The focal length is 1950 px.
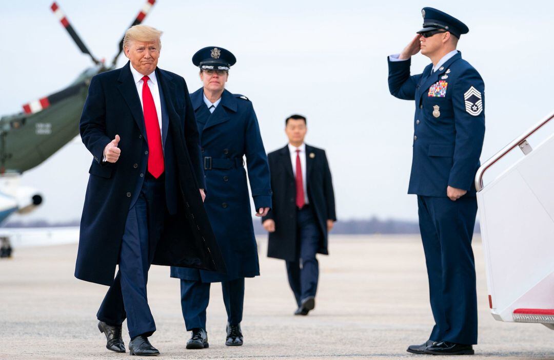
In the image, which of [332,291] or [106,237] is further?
[332,291]

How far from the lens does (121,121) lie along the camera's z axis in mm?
11898

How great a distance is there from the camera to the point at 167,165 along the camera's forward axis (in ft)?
39.2

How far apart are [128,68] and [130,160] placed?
703 mm

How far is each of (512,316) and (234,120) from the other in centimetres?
445

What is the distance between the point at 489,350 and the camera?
1307cm

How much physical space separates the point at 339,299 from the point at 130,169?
49.6ft

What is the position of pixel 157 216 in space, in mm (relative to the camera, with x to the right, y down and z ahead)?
(-747, 227, 12156)

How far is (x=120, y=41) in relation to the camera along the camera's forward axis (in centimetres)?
5531

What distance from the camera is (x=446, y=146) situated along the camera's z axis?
12.1 meters

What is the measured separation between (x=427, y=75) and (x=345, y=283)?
22.1 meters

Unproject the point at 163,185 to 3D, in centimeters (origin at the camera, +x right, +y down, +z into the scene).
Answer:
(-70, 3, 1214)

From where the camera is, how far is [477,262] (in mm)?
58781

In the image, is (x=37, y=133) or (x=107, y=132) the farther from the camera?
(x=37, y=133)

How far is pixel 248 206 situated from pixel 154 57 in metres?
2.76

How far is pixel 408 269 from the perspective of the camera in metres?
48.7

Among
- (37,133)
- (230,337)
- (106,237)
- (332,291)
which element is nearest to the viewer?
(106,237)

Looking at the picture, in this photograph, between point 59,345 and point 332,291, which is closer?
point 59,345

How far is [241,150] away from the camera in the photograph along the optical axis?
575 inches

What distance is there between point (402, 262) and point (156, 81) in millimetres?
47672

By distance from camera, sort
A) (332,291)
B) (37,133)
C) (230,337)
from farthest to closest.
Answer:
(37,133), (332,291), (230,337)

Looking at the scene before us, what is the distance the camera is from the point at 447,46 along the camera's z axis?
1252 centimetres

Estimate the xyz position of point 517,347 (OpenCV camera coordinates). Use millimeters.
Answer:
(1723, 1203, 13969)
